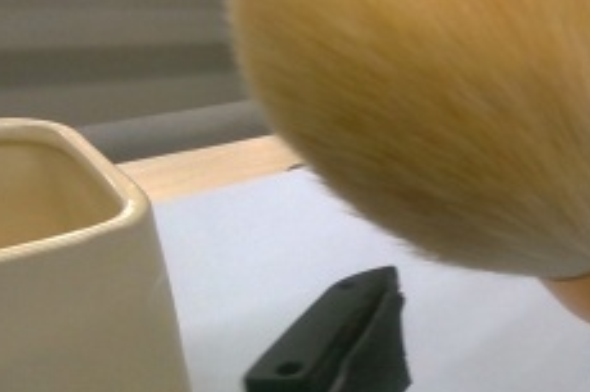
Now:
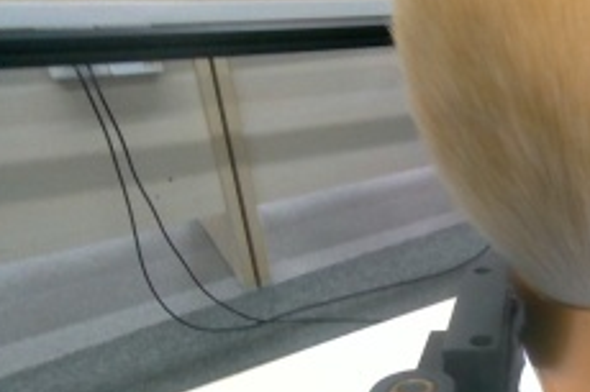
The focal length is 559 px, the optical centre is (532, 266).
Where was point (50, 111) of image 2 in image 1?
out of view
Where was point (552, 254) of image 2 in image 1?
moved
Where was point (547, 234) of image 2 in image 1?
moved
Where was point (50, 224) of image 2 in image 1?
out of view
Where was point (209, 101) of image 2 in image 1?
out of view
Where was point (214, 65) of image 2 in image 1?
out of view
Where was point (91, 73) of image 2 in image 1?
out of view
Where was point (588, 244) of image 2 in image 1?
moved
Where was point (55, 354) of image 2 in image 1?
out of view
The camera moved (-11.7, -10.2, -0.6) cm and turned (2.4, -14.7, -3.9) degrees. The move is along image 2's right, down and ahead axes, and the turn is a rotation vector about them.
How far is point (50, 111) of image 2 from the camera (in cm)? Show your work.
Same point in image 1: out of view, so can't triangulate
Estimated depth ≈ 98.7 cm
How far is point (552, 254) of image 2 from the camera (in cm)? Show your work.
Same point in image 1: it moved, so can't triangulate
Estimated depth ≈ 7.6 cm
